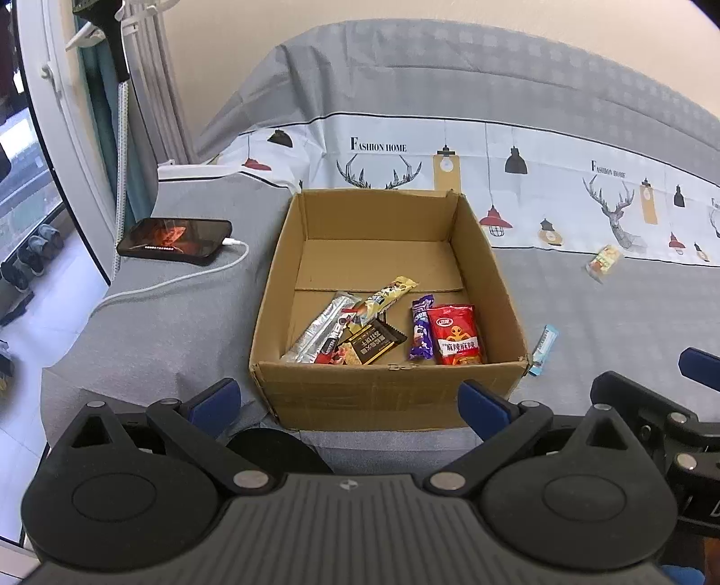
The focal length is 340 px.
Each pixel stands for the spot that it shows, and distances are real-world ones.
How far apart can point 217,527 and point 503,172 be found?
0.80m

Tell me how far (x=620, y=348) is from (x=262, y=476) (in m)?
0.60

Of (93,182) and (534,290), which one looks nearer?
(534,290)

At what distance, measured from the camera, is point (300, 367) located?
0.30m

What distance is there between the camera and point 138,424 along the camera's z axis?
8.2 cm

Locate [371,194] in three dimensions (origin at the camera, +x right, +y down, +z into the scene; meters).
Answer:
(0.031, -0.177, 0.536)

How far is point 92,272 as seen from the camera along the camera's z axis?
1504 millimetres

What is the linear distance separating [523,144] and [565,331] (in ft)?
1.51

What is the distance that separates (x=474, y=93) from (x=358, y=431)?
73.3cm

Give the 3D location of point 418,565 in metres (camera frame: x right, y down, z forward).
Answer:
(0.010, 0.040, 0.038)

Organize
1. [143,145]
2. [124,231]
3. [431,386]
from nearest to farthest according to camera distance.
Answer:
[431,386] < [143,145] < [124,231]

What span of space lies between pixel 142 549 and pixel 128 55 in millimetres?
914

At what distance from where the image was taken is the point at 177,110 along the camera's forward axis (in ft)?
2.80

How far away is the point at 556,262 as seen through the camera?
587 mm

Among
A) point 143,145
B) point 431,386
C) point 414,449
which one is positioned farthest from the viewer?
point 143,145

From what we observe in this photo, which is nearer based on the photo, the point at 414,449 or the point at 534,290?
the point at 414,449

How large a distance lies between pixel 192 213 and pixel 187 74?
0.76 meters

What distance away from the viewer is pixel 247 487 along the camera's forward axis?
5.6 cm

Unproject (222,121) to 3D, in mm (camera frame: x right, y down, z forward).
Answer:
(-316, -438, 685)

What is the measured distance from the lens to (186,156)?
29.73 inches

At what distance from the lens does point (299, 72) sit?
629 mm

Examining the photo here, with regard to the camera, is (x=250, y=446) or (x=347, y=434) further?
(x=347, y=434)

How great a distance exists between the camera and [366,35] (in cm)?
59.1
